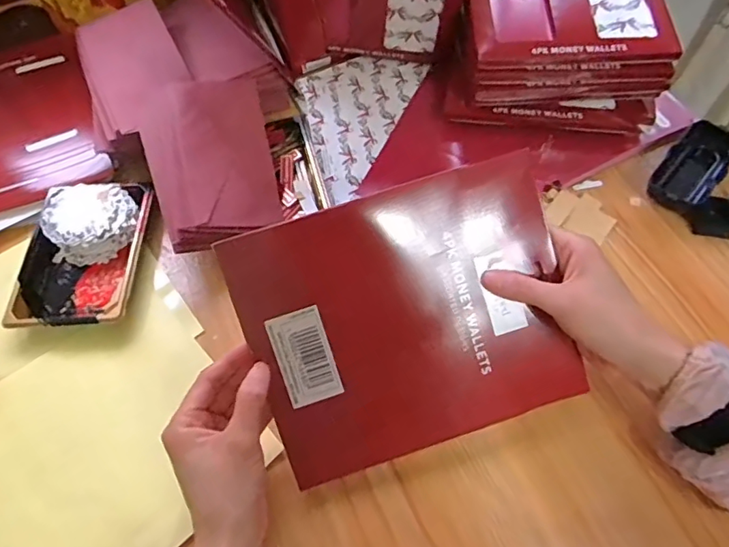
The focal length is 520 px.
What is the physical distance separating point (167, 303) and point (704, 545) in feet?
1.574

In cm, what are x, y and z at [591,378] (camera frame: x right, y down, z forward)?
(19.0, 8.8, 43.7)

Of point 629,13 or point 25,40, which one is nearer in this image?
point 629,13

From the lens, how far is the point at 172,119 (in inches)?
20.93

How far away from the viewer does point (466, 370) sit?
397mm

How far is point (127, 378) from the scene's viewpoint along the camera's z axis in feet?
1.528

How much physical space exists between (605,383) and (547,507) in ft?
0.379

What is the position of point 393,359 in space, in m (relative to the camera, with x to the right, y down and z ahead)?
(0.022, 0.065, 0.392)

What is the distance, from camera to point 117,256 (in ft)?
1.737

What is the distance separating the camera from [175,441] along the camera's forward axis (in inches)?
14.04

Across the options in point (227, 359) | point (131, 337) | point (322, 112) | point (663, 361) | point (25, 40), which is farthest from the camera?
point (25, 40)

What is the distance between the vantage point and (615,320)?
34.7 centimetres

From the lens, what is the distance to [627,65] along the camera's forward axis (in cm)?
50.6

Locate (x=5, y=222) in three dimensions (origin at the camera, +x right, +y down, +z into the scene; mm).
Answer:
(-372, -53, 539)

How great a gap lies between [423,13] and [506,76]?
123 millimetres

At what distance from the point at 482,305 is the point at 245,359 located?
0.183 m

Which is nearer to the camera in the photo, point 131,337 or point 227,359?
point 227,359

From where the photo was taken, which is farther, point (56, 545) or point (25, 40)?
point (25, 40)

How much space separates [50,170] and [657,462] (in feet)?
2.135

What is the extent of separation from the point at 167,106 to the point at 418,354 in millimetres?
368

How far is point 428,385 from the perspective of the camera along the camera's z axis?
0.396 metres

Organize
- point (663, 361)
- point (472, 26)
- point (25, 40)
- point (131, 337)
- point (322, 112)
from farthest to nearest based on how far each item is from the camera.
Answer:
point (25, 40)
point (322, 112)
point (472, 26)
point (131, 337)
point (663, 361)

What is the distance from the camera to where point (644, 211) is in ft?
1.677
